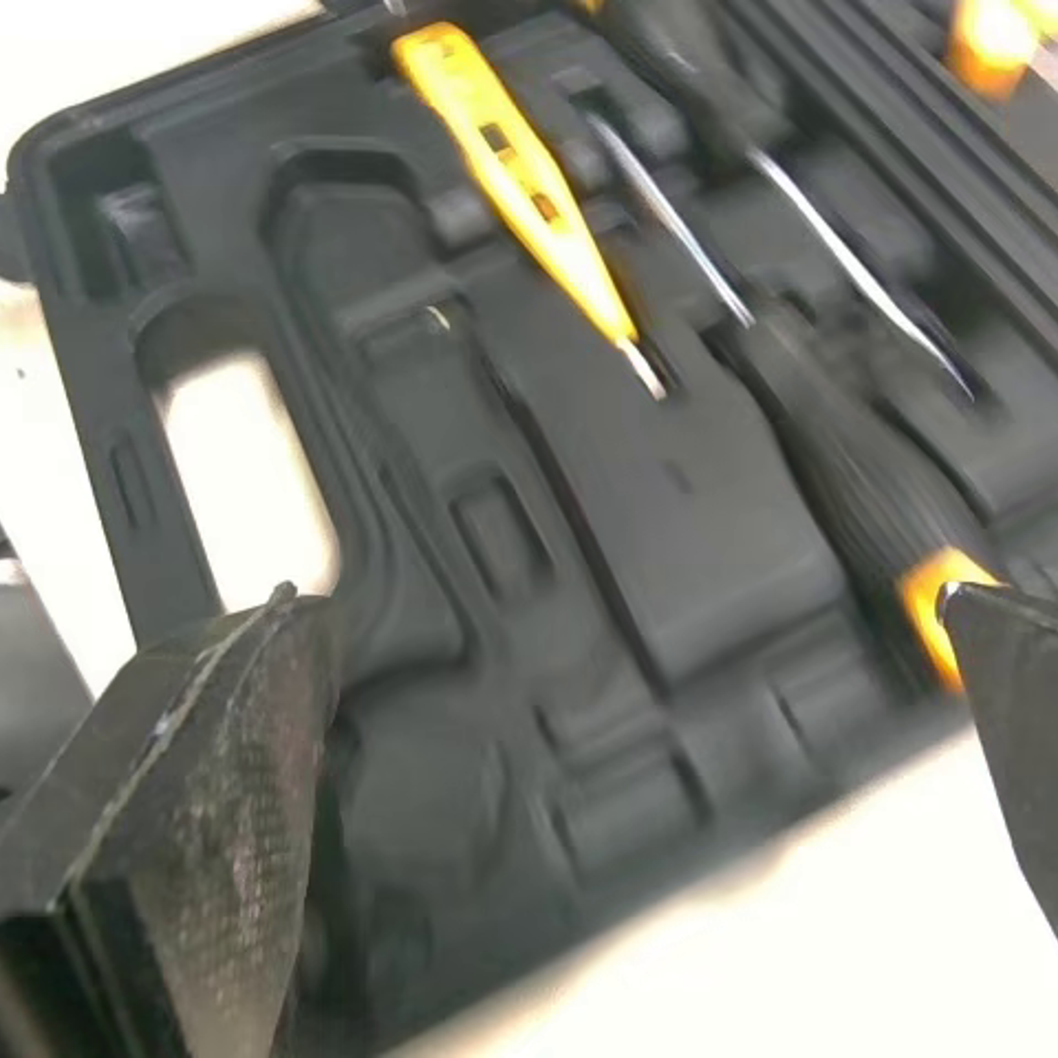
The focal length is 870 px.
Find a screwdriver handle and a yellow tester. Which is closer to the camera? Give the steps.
Screwdriver handle: at (898, 519), depth ≈ 16.0 cm
Yellow tester: at (446, 67), depth ≈ 21.8 cm
Compare the depths: 16.0 < 21.8
Closer to the camera: screwdriver handle
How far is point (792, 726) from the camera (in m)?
0.155
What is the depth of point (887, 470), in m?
0.164
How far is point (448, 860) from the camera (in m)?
0.145
